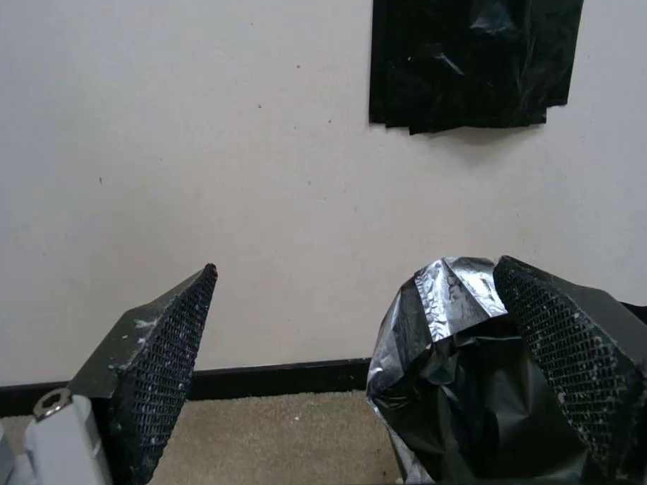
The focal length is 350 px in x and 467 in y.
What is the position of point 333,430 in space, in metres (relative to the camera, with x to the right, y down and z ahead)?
(0.018, 0.260, 0.638)

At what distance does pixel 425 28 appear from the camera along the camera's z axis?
1.593 feet

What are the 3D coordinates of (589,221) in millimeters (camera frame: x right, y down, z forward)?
(472, -28, 605)

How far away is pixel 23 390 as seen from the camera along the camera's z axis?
66.7cm

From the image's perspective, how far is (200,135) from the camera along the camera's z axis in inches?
21.24

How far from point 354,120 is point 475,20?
0.639 ft

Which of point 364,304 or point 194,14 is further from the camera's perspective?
point 364,304

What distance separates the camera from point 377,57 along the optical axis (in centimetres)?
50.7

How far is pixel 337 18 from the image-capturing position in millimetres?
492

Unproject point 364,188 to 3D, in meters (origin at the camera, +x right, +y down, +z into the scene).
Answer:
(0.068, -0.067, 0.579)

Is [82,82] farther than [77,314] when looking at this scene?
No

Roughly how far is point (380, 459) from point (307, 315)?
22.6 centimetres

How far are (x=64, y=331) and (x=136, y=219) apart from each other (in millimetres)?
235

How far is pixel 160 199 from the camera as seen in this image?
1.866ft

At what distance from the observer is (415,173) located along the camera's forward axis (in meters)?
0.57

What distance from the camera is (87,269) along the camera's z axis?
60.3 centimetres

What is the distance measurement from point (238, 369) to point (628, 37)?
0.77m

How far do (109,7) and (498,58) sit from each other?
21.55 inches

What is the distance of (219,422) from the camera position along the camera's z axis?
2.166 feet

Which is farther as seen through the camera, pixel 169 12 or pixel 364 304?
pixel 364 304

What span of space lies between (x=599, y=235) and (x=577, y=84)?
0.718ft
